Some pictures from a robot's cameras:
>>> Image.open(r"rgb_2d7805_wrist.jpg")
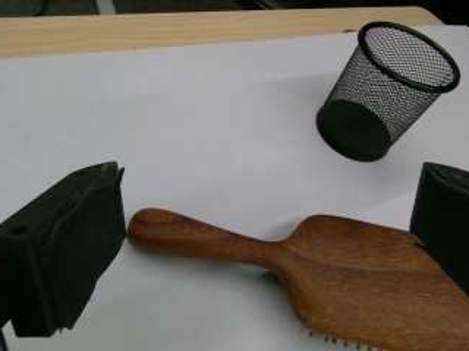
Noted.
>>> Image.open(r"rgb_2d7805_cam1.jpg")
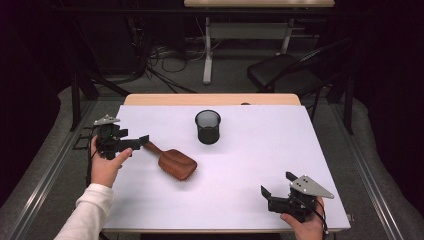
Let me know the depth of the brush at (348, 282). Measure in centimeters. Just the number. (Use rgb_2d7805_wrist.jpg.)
19.5
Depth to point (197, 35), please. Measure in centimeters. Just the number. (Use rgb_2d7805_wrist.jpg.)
41.0
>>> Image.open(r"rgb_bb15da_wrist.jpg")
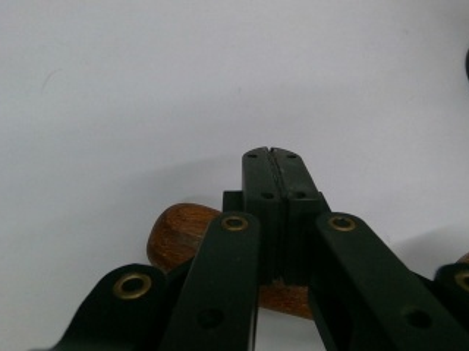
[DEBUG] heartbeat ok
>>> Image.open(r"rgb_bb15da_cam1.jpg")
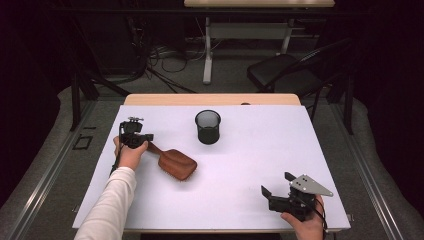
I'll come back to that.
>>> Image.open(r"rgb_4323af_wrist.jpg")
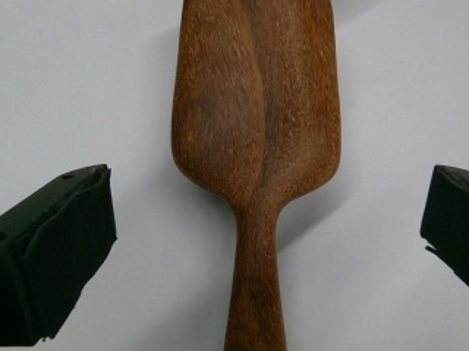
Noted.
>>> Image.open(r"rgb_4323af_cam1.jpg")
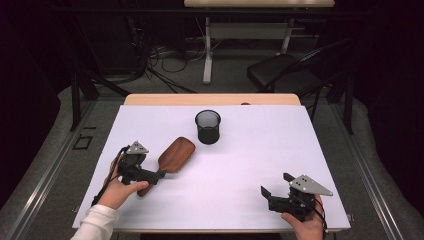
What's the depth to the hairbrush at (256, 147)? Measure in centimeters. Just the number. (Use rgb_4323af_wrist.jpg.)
14.3
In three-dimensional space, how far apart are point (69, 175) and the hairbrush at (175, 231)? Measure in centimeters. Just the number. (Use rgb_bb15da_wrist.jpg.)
5.9
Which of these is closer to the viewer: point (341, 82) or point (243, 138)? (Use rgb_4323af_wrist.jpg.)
point (243, 138)
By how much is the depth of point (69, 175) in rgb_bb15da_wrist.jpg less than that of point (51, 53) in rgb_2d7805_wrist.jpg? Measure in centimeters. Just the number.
19.9
